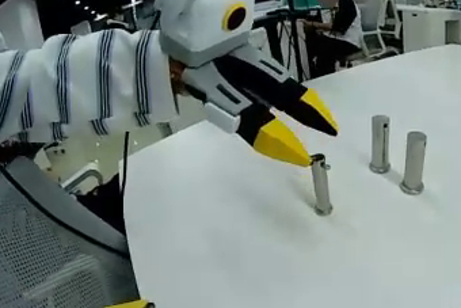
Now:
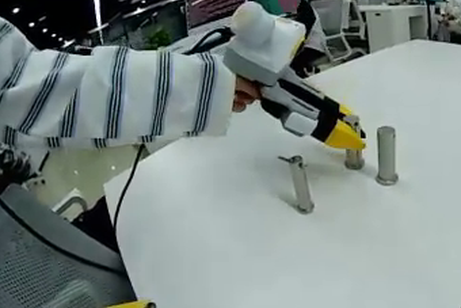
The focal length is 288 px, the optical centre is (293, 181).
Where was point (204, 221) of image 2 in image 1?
[216, 211]
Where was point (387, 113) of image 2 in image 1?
[418, 117]
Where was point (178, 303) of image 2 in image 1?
[179, 294]
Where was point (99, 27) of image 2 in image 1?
[133, 3]
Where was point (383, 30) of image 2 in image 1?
[418, 31]
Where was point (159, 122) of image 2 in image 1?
moved
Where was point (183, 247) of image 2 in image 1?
[192, 236]
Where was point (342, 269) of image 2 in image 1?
[354, 279]
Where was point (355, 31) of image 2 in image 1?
[391, 30]
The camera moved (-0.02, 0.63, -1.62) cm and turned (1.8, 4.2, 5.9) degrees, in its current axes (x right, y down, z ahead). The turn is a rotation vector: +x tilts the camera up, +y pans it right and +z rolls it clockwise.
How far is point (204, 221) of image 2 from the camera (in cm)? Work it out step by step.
Same point in image 1: (216, 211)
Lens distortion: small
Without the rotation = (216, 211) rotated by (-1.8, -4.2, -5.9) degrees = (197, 230)
Shift in y = 230 - 221 = 9 px, too small to triangulate
Depth ≈ 32.3 cm
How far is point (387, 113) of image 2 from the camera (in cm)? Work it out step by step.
Same point in image 1: (418, 117)
Lens distortion: too large to triangulate
Depth ≈ 46.5 cm
